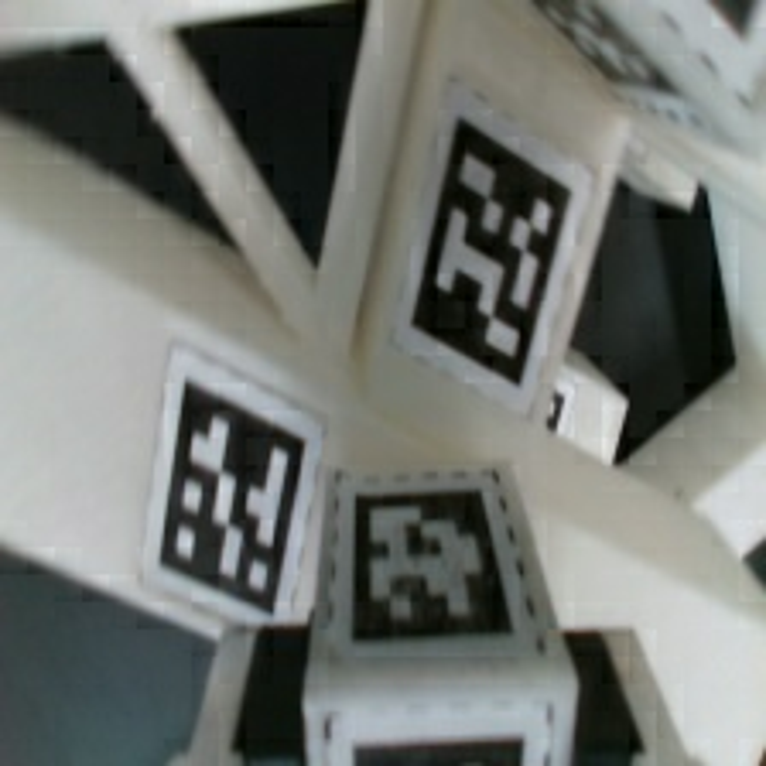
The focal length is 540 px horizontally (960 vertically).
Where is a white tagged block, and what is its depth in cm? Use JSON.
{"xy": [237, 463], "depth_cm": 9.4}
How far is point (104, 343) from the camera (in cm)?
8.8
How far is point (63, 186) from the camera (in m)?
0.10
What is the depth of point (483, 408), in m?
0.10
